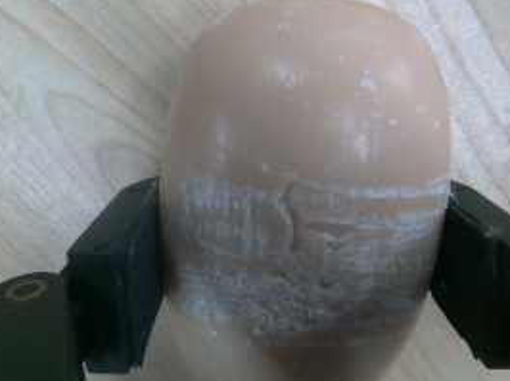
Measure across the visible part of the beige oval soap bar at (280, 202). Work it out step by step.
Physical span ~ 5.3 cm
Edge pixels: (162, 196), (443, 211)
Span in pixels = sqrt((443 - 162)**2 + (211 - 196)**2) = 281 px
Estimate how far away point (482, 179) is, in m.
0.101
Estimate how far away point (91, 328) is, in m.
0.069
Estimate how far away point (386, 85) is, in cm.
6.7
